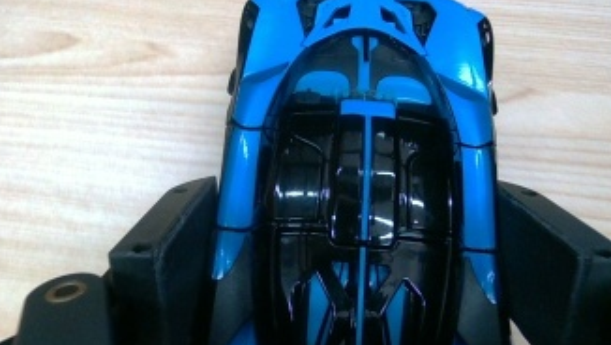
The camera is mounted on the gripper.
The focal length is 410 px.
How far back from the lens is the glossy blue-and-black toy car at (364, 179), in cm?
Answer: It's about 8.3 centimetres away.
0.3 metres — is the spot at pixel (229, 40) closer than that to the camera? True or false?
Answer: True
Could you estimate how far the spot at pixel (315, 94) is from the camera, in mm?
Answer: Its depth is about 90 millimetres.
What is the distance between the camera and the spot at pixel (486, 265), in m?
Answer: It's roughly 0.078 metres from the lens.
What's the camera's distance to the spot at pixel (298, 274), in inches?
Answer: It's 3.1 inches away.
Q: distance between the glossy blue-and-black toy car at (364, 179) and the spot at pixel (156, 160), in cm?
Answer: The distance is about 8.9 centimetres.
